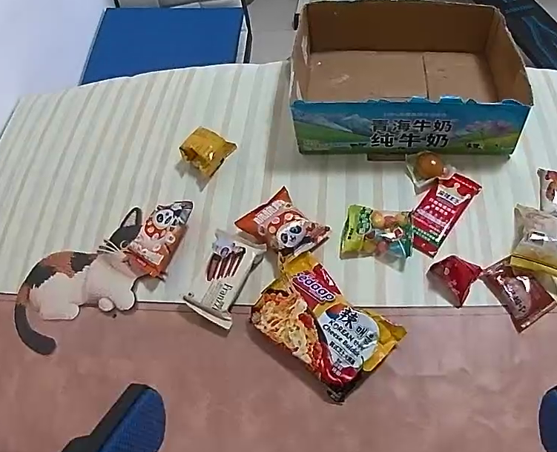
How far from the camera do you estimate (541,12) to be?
5.236 feet

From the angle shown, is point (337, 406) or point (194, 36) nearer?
point (337, 406)

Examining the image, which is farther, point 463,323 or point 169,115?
point 169,115

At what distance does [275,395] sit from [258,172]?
32.1cm

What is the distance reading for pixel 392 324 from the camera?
507 mm

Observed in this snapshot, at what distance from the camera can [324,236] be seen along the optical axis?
59.2cm

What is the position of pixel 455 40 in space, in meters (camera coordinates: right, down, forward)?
(0.299, -0.333, 0.711)

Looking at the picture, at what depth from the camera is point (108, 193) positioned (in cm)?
70.0

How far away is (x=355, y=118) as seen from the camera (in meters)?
0.587

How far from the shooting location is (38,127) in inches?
32.33

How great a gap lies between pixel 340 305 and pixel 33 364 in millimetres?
453

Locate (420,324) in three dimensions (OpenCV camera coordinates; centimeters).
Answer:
(16.9, 11.9, 51.9)

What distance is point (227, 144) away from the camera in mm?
683

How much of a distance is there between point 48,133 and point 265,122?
17.52 inches

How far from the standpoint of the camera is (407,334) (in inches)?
20.32

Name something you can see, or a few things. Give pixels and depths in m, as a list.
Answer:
- red sachet [445, 214]: 0.585 m
- big noodle packet [330, 329]: 0.502 m
- table [200, 418]: 0.506 m
- yellow packet [208, 151]: 0.661 m
- panda chip bag [283, 225]: 0.588 m
- open cardboard box [409, 119]: 0.576 m

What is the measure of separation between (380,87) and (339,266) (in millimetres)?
326
